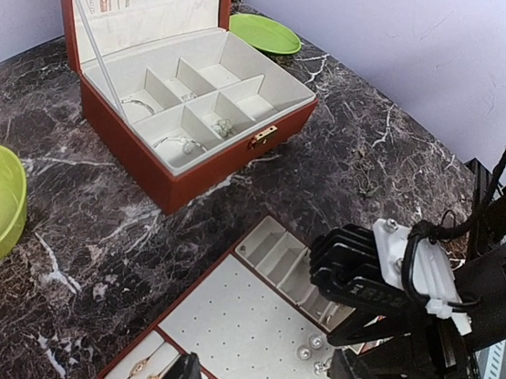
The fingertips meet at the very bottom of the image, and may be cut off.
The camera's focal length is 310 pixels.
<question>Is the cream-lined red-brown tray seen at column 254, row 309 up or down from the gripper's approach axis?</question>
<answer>down</answer>
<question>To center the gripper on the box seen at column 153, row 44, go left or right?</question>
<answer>left</answer>
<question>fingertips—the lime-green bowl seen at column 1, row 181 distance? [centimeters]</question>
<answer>28.3</answer>
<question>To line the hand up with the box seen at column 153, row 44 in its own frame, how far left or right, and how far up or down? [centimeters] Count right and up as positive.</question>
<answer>-13.5, 12.6</answer>
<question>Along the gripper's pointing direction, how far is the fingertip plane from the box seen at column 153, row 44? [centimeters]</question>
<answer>32.1</answer>
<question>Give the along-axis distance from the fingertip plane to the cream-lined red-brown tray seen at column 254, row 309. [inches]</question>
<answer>4.9</answer>
